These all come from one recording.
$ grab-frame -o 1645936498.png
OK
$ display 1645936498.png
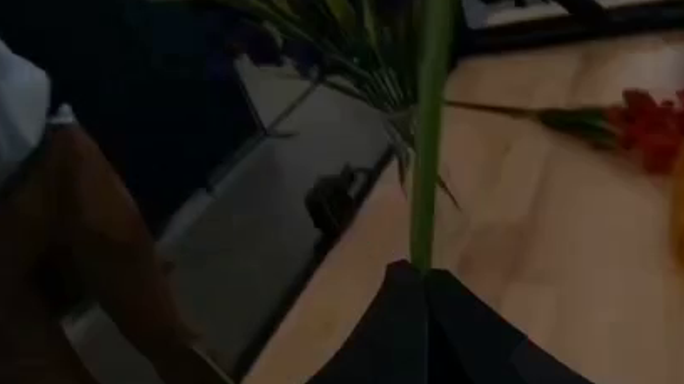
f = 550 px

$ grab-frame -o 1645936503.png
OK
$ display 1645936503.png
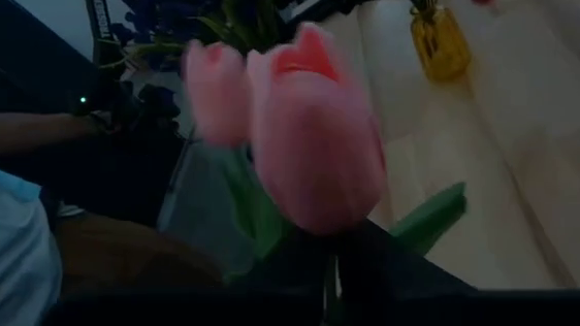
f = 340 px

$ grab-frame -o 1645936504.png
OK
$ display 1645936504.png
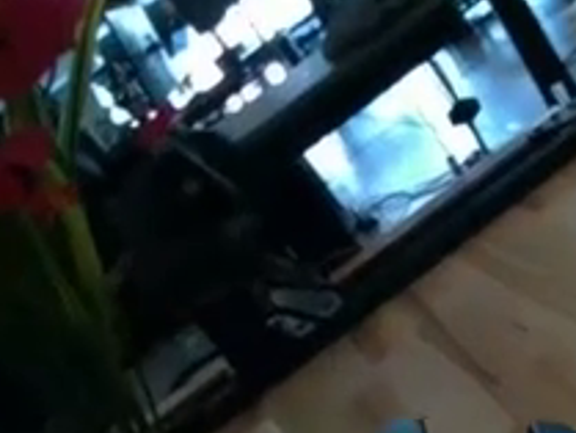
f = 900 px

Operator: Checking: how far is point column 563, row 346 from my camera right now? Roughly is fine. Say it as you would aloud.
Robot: Twenty inches
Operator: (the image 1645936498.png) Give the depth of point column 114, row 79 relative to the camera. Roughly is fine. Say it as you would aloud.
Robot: Ninety-two inches
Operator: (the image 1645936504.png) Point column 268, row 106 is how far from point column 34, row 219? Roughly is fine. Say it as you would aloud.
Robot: Thirty-nine inches
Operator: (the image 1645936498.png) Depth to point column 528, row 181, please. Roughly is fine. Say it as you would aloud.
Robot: Twenty-two inches
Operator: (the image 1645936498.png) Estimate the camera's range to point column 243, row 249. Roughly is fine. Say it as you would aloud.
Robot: Ninety-two inches
